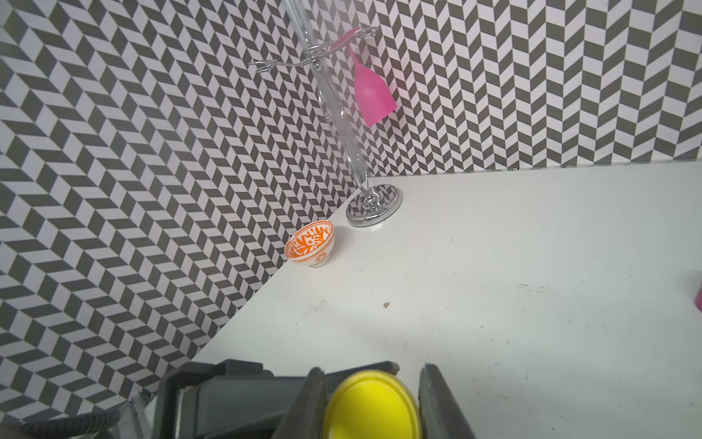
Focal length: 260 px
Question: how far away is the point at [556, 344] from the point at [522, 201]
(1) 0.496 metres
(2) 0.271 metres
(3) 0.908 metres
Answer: (2) 0.271 metres

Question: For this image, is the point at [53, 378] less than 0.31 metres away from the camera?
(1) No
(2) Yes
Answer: (1) No

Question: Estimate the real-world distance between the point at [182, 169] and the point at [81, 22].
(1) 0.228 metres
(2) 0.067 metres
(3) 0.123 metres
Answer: (1) 0.228 metres

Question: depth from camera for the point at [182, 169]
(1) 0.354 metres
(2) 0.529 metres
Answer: (2) 0.529 metres

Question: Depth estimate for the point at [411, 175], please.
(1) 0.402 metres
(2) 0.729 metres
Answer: (2) 0.729 metres

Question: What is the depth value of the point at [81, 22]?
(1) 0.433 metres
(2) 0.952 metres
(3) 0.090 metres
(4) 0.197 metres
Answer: (1) 0.433 metres

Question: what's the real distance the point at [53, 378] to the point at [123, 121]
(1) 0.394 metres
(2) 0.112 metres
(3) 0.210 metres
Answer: (1) 0.394 metres

